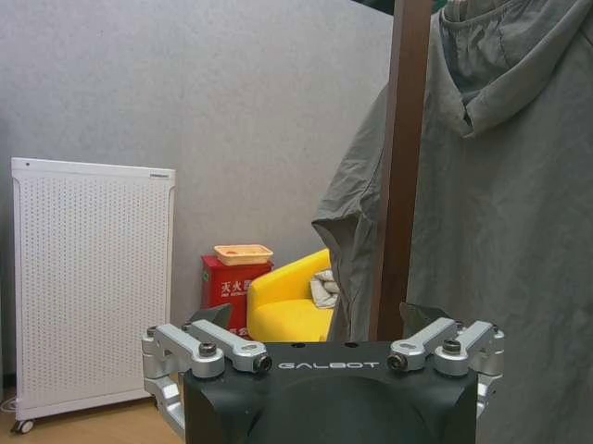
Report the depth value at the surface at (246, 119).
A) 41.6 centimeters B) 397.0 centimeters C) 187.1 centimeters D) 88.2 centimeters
C)
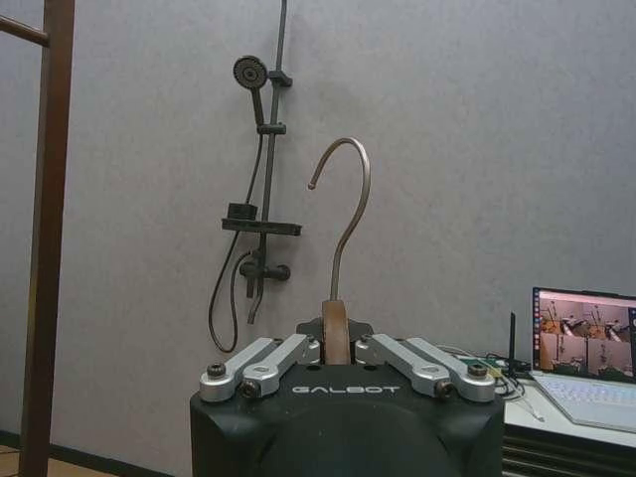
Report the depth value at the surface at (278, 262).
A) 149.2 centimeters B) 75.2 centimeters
A)
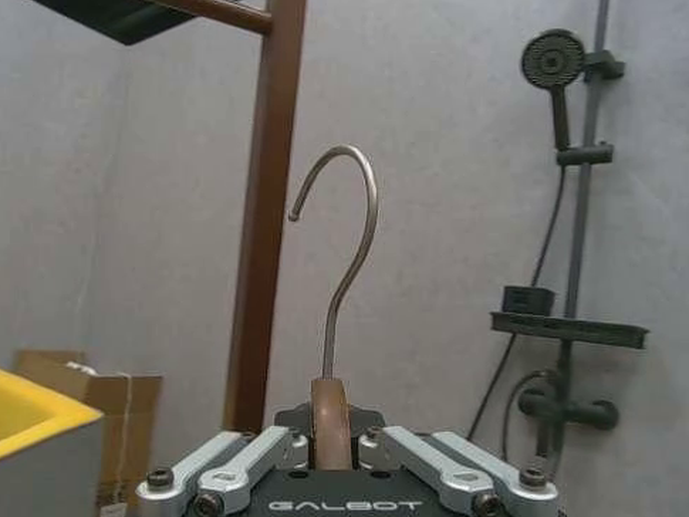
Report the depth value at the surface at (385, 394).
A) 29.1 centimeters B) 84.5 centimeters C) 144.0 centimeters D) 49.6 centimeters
C)
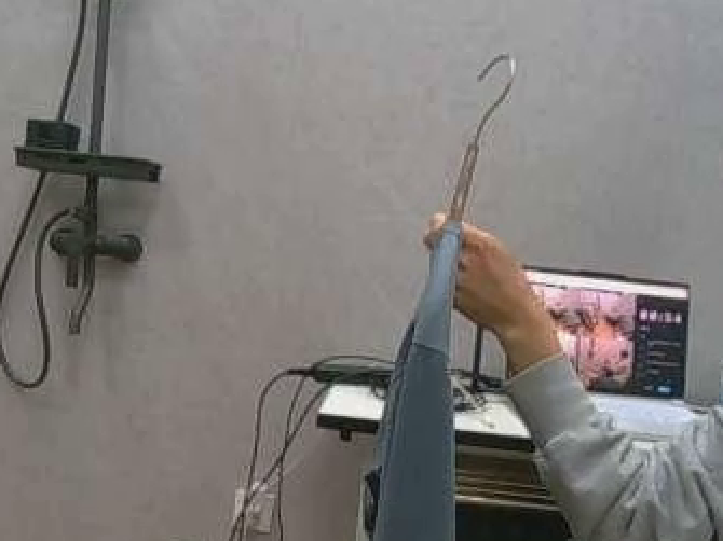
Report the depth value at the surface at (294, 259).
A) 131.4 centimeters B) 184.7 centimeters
B)
